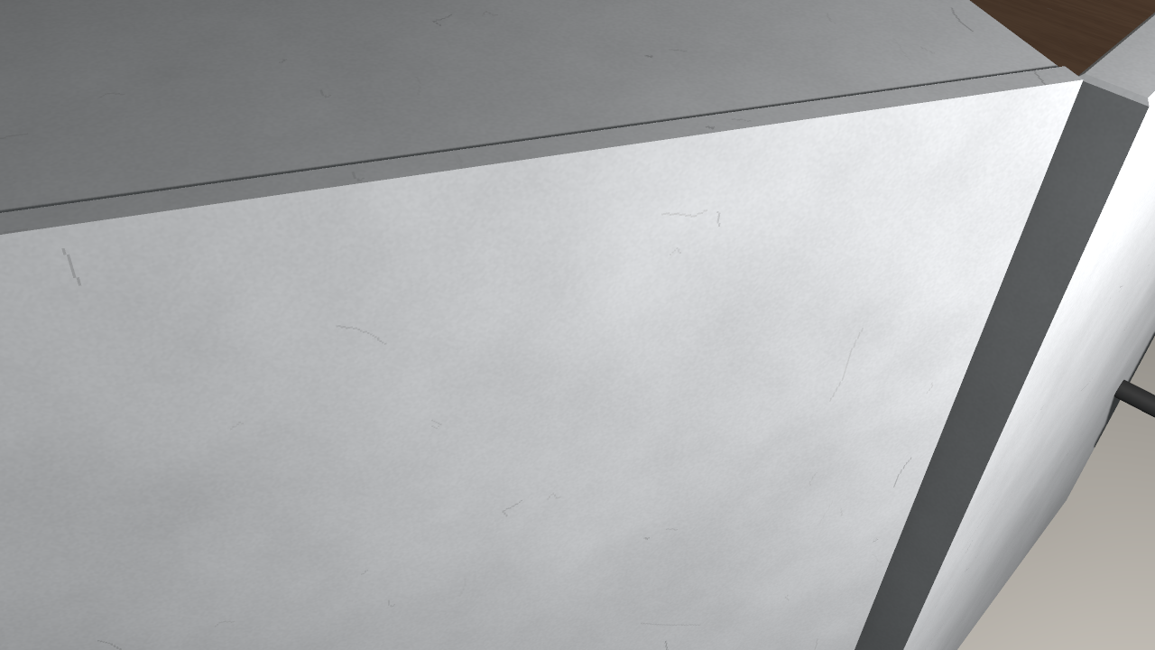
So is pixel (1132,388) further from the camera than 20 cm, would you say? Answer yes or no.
yes
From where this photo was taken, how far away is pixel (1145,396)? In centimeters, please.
44.3
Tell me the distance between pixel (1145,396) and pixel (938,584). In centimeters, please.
18.8
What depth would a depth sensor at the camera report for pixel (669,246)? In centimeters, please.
19.8
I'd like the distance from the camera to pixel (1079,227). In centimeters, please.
22.4
